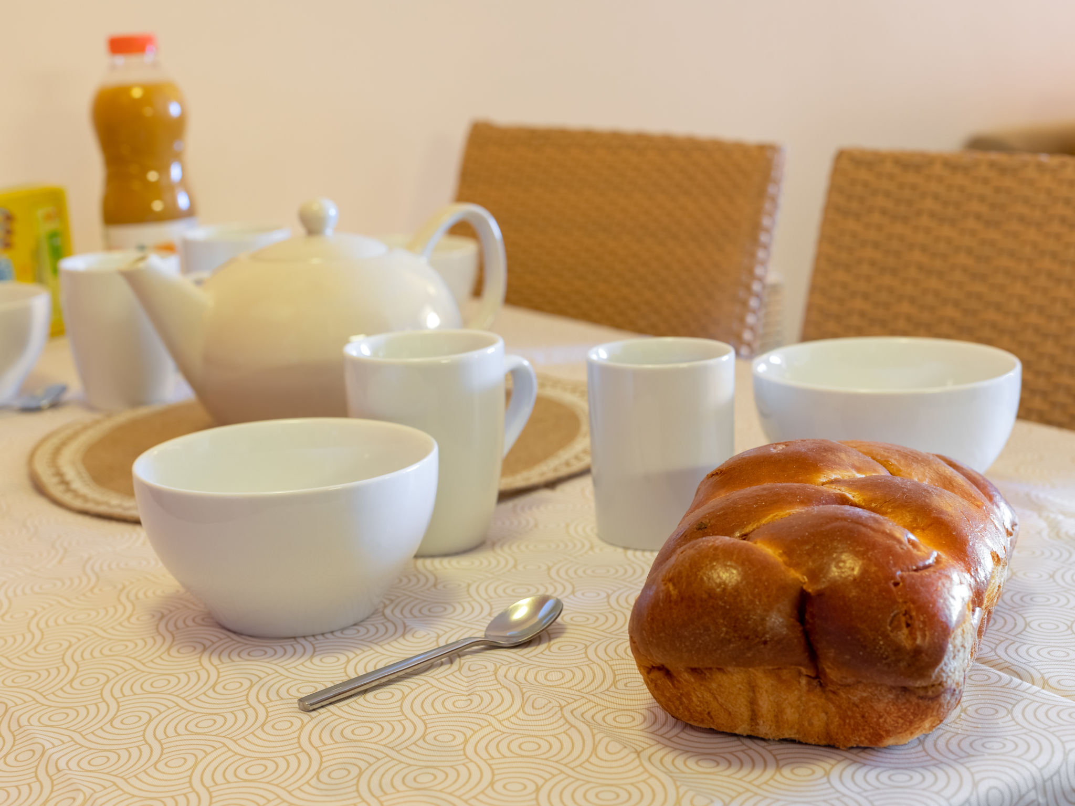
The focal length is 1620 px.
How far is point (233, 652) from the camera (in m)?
0.761
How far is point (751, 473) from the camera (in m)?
0.742
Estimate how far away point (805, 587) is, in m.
0.651
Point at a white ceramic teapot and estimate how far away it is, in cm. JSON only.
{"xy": [306, 311], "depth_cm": 101.8}
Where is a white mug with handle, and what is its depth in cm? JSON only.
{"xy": [447, 414], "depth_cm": 85.2}
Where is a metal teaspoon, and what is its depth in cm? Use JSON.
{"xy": [495, 635], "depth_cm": 75.7}
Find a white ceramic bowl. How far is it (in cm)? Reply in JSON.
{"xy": [288, 517], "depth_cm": 73.8}
